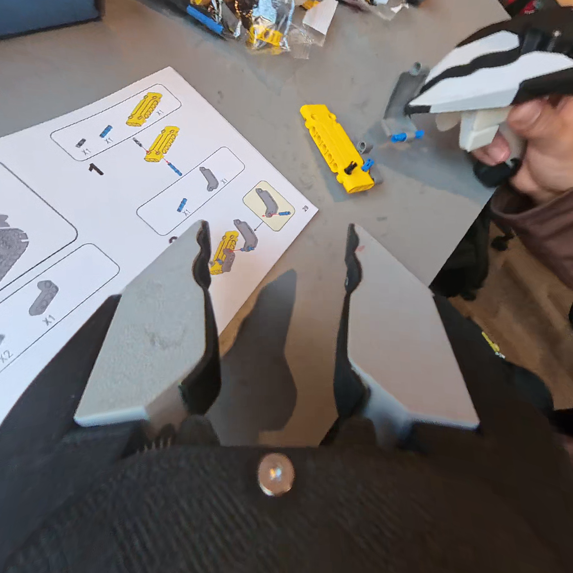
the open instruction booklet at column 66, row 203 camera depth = 5.2 inches.
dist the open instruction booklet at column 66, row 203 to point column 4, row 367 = 2.7 inches.
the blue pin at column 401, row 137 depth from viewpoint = 7.9 inches.
